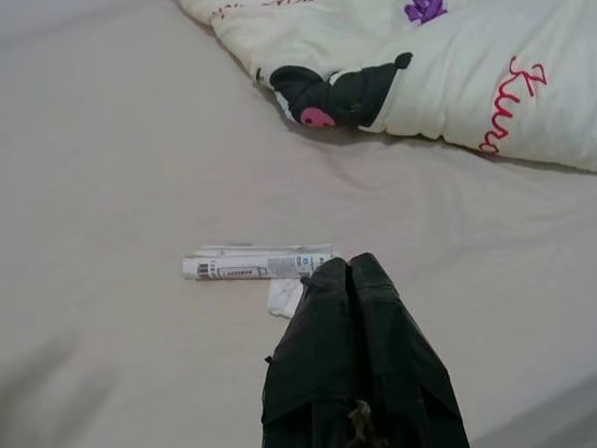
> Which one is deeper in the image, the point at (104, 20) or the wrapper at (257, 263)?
That's the point at (104, 20).
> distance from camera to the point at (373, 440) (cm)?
6.5 cm or so.
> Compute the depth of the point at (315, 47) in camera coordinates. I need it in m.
Close to 0.490 m.
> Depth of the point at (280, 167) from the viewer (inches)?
Approximately 18.4 in.
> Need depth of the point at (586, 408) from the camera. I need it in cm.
31.6 cm.
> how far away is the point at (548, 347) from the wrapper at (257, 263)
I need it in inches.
approx 9.3 in
